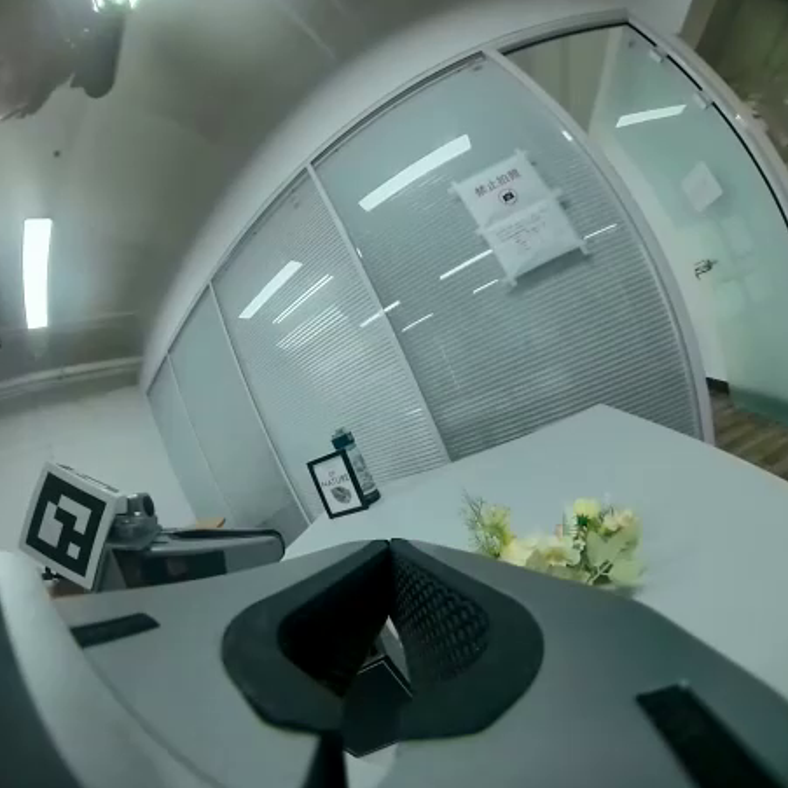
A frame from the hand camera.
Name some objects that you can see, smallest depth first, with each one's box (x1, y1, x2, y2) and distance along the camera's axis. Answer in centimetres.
- yellow flower bouquet: [463, 494, 643, 589]; 22.0 cm
- white paper sign: [454, 152, 585, 280]; 81.5 cm
- black framed sign: [308, 451, 367, 519]; 82.0 cm
- green bottle: [332, 428, 381, 505]; 82.4 cm
- glass door: [213, 175, 447, 521]; 135.3 cm

